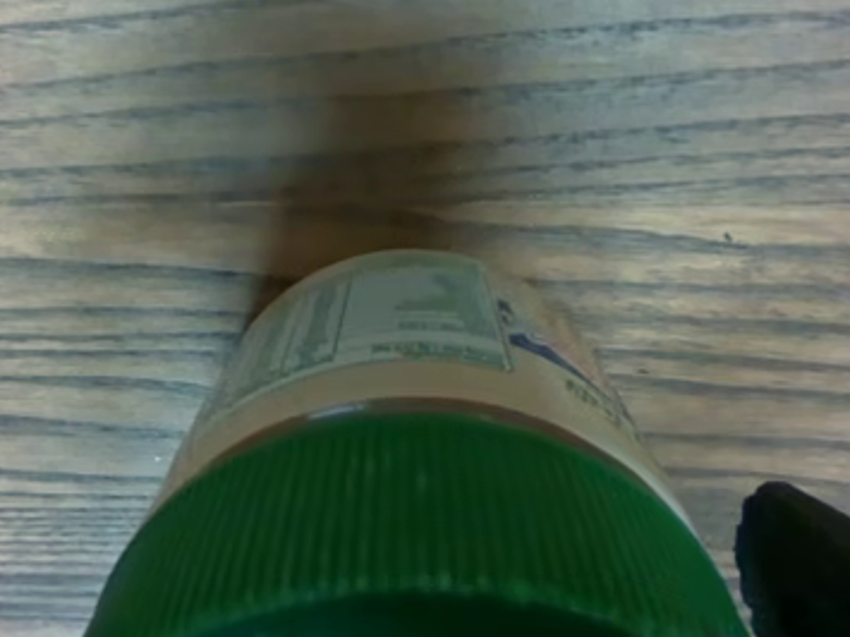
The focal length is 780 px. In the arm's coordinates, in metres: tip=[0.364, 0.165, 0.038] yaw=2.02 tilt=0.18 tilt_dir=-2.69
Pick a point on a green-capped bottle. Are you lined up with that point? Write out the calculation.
Green-capped bottle: at (410, 501)
Going straight down, the gripper lands at: (376, 369)
Gap right in the picture ≈ 0.003 m
Gap up in the picture ≈ 0.020 m (measured in the arm's xy plane; from this camera angle, the point appears below the landing spot)
Picture right, in the arm's axes = (cos(yaw), sin(yaw)) = (cos(2.02), sin(2.02)) = (-0.434, 0.901)
Picture up, in the arm's axes = (-sin(yaw), cos(yaw)) = (-0.901, -0.434)
Move = gap right · picture right + gap up · picture up = 0.003 · (-0.434, 0.901) + 0.020 · (-0.901, -0.434) = (-0.019, -0.006) m
Goal = tip + move = (0.364, 0.165) + (-0.019, -0.006) = (0.345, 0.159) m
Distance to move = √((-0.019)² + (-0.006)²) = 0.01992 m
Lined up (within 0.02 m)? 0.01992 < 0.02, so yes
